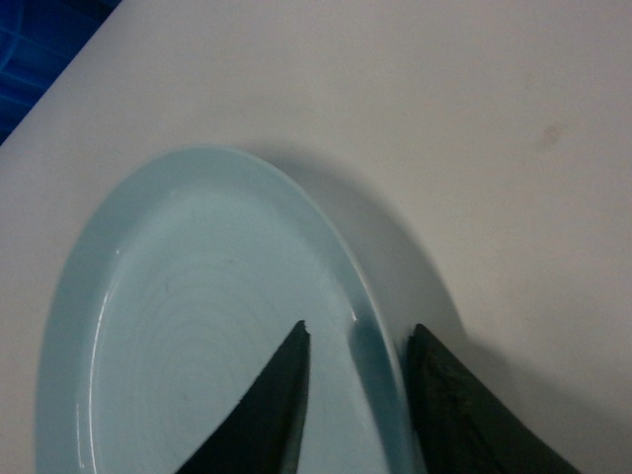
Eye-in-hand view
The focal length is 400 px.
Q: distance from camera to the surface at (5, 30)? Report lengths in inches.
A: 9.8 in
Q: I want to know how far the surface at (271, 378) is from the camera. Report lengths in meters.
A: 0.076 m
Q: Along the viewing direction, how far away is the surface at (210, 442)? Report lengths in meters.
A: 0.062 m
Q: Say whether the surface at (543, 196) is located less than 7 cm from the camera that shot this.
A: Nope
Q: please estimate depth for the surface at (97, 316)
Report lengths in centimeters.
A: 18.7 cm
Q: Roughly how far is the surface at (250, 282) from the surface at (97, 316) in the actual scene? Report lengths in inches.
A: 4.0 in
